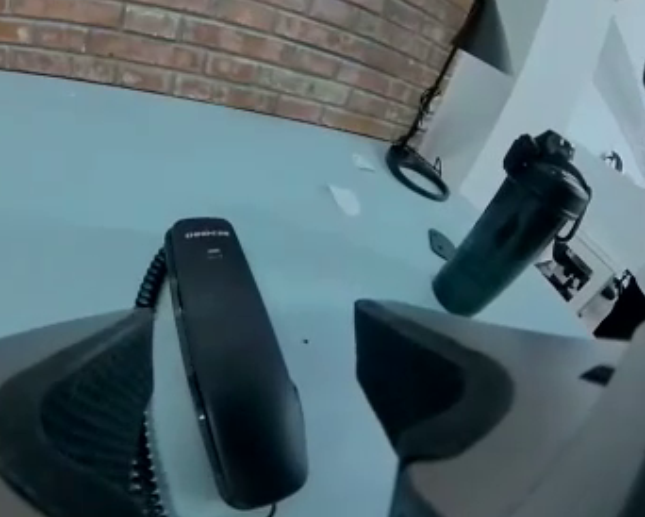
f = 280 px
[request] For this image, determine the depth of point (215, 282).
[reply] ~0.180 meters
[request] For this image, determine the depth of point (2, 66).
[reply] ~0.252 meters
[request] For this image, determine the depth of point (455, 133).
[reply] ~0.729 meters
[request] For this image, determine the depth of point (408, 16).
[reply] ~0.519 meters
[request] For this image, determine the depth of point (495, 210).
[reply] ~0.293 meters
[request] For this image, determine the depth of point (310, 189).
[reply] ~0.413 meters
